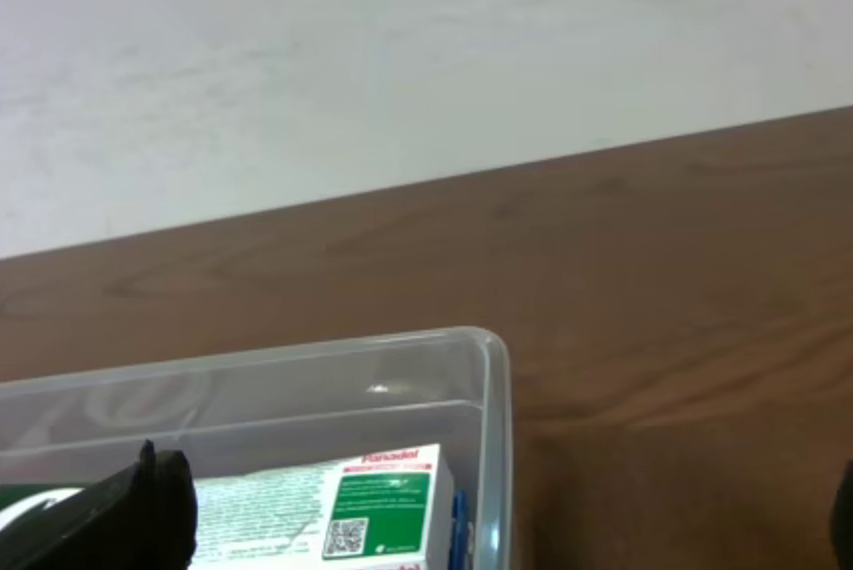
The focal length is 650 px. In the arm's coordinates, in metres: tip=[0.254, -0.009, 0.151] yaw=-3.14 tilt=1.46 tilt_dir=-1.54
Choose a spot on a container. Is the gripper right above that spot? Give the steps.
Container: pixel (310, 403)
Spot straight below the gripper: below the image
Offset right in the image ≈ -0.104 m
Offset up in the image ≈ 0.136 m
Image right, in the arm's axes = (cos(yaw), sin(yaw)) = (cos(-3.14), sin(-3.14)) = (-1.000, -0.002)
Image up, in the arm's axes = (-sin(yaw), cos(yaw)) = (0.002, -1.000)
Move = offset right · image right + offset up · image up = -0.104 · (-1.000, -0.002) + 0.136 · (0.002, -1.000) = (0.104, -0.136) m
Target = tip + move = (0.254, -0.009) + (0.104, -0.136) = (0.358, -0.145) m
Distance to move = √(0.104² + (-0.136)²) = 0.171 m
Lined up (within 0.02 m)? 0.171 ≥ 0.02, so no
